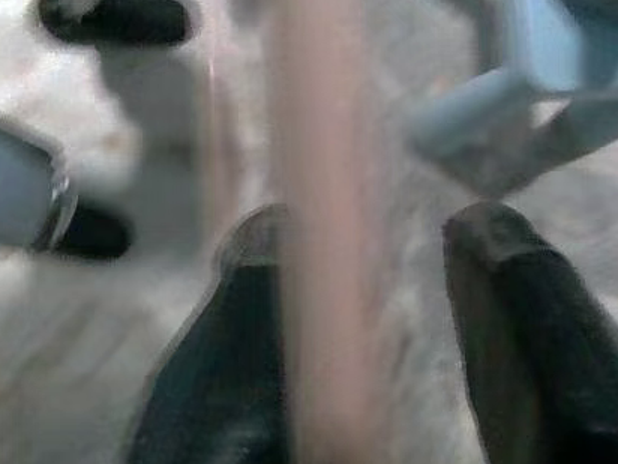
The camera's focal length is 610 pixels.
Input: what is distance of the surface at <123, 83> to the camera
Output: 75.5 cm
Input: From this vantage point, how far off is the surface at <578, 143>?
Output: 87.1 cm
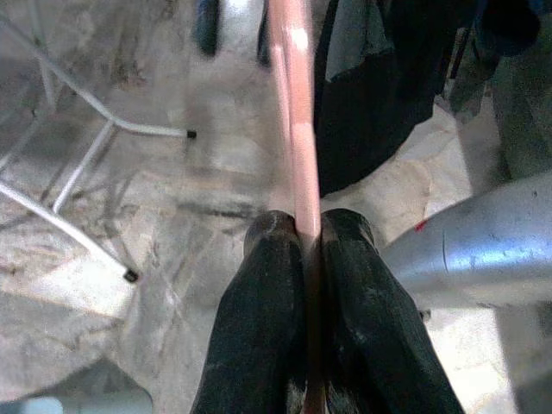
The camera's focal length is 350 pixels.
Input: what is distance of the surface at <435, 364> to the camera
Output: 5.7 cm
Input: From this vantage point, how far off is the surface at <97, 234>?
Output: 94.4 cm
